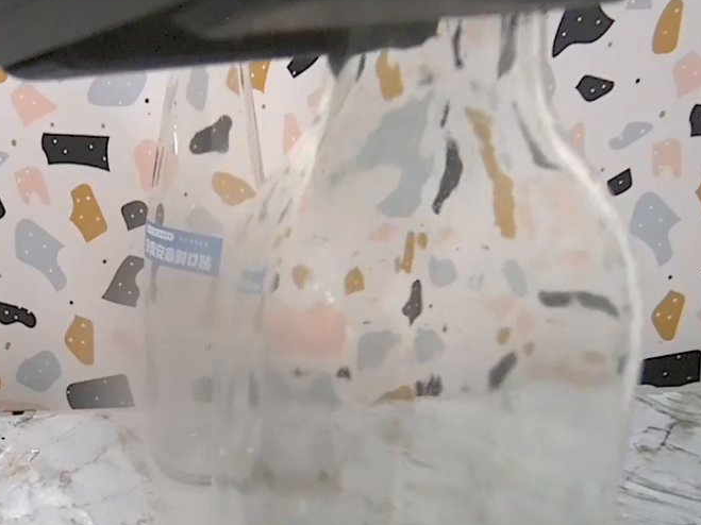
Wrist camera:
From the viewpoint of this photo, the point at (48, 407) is 57.3 cm away.
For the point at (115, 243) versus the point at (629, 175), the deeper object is the point at (629, 175).
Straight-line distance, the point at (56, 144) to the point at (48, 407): 20.8 cm.
